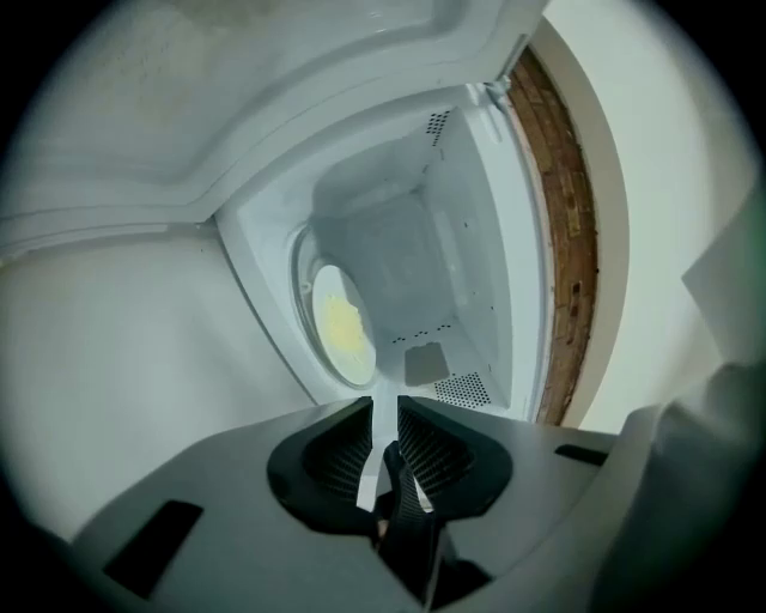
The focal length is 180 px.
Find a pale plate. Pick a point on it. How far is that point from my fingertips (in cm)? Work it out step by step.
Where the fingertips would meet: pixel (397, 390), depth: about 11.0 cm
Pale plate: pixel (321, 287), depth: about 19.4 cm
Forward = object depth - fingertip depth = 19.4 - 11.0 = 8.4 cm
Right of the fingertips: about -7.9 cm
Down from the fingertips: about -7.5 cm
Total distance = sqrt(forward^2 + right^2 + down^2) = sqrt(8.4^2 + (-7.9)^2 + (-7.5)^2) = 13.8 cm
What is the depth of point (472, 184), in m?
0.12
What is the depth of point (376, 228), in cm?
32.9
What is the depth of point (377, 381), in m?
0.28
